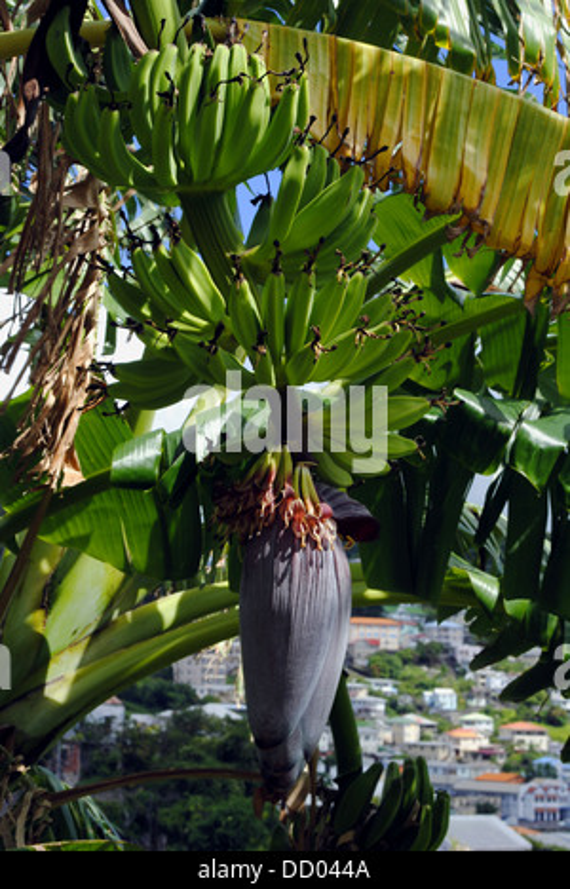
**Question:** Of the two, the surface at column 512, row 494 and the banana flower near column 293, row 614, which one is farther back?
**Answer:** The surface at column 512, row 494, I'd say.

**Question:** Of the two, the banana bunch near column 185, row 120 and the surface at column 409, row 536, which one is farther back?
**Answer:** The surface at column 409, row 536, I'd say.

**Question:** In this photo, does the green banana near column 211, row 114 lie less than 0.7m from the point the shot was taken from?
**Answer:** no

**Question:** From the camera, how far is the surface at column 204, row 287, in m?
**Answer:** Depth: 1.69m.

